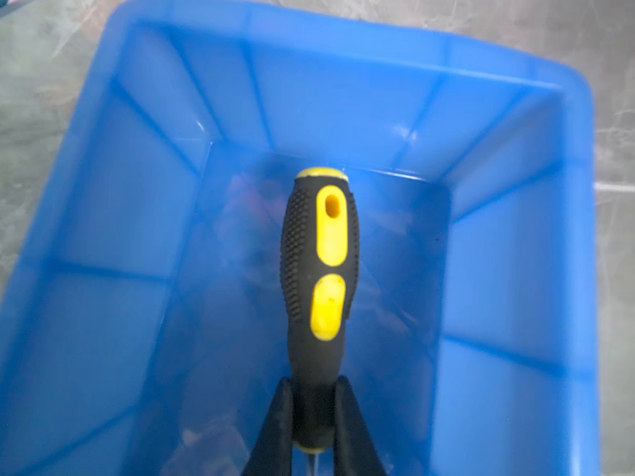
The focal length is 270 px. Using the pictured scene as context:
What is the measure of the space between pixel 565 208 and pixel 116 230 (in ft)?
0.424

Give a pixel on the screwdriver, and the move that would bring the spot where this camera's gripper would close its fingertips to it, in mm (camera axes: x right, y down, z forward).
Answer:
(318, 288), offset (0, -38, -21)

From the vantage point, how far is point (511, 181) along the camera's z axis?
0.085 meters

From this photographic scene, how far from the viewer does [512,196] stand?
8.3 cm

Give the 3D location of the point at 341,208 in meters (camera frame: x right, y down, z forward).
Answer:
(0.007, -0.008, 0.078)

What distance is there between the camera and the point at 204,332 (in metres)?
0.115

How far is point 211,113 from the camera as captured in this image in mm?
116

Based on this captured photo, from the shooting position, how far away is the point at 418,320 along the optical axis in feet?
0.376

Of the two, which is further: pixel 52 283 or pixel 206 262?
pixel 206 262

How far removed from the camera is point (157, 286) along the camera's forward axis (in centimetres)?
11.1

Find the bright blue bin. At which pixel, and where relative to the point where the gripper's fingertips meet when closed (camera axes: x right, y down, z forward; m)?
[507,247], offset (0.059, -0.048, -0.012)

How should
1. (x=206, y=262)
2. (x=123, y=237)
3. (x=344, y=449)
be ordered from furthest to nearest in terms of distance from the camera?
(x=206, y=262) → (x=123, y=237) → (x=344, y=449)

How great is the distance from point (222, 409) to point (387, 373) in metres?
0.069

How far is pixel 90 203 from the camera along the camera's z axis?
0.256ft

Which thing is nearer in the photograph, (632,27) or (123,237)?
(123,237)

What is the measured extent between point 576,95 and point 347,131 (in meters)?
0.068

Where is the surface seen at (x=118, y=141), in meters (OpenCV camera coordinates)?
(-0.062, -0.028, 0.084)

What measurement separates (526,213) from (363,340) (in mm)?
73

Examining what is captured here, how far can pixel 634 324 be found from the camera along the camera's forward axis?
0.375 feet
